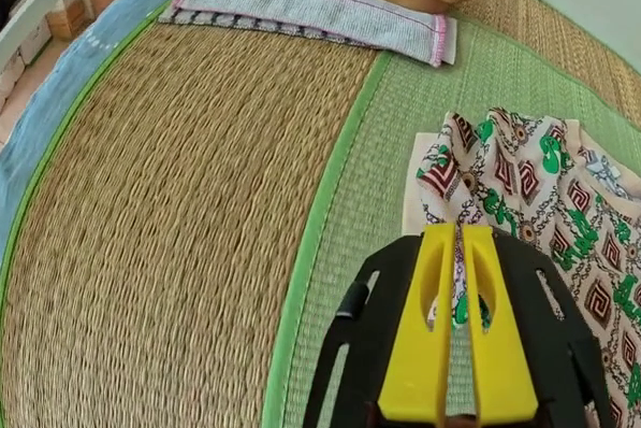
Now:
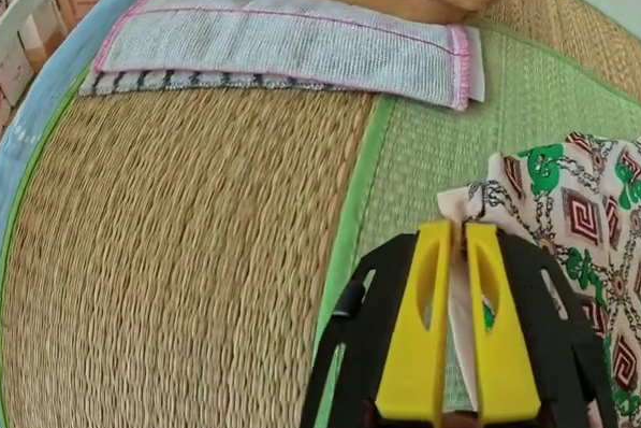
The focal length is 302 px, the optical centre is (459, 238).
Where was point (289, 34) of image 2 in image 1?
[325, 5]
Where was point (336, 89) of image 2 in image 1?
[353, 44]
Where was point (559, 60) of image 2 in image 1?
[519, 48]
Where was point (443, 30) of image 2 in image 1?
[430, 16]
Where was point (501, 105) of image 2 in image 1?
[467, 70]
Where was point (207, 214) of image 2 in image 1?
[259, 101]
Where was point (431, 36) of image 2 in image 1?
[420, 18]
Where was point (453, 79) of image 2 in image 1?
[432, 45]
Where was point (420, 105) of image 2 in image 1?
[408, 60]
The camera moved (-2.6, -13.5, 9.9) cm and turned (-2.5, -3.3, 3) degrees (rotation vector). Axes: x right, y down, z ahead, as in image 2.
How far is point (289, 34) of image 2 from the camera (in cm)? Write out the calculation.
Match in image 1: (325, 5)
Lens distortion: too large to triangulate
Depth by eye ~ 21.4 cm
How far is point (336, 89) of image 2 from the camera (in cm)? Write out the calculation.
Match in image 1: (353, 44)
Lens distortion: too large to triangulate
Depth by eye ~ 25.0 cm
